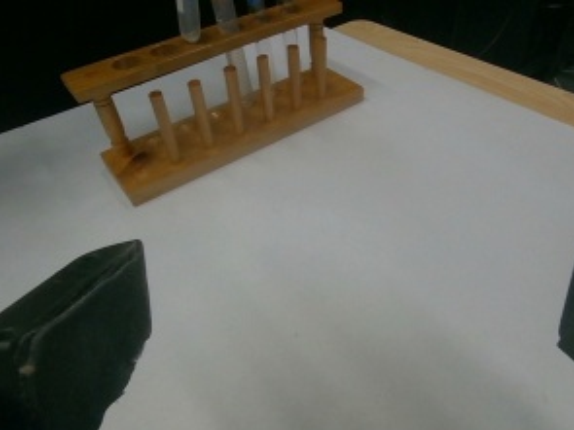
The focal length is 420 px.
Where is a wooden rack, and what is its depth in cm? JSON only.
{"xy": [154, 160], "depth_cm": 34.1}
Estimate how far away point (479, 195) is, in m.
0.318
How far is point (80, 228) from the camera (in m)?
0.311
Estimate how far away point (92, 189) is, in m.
0.343
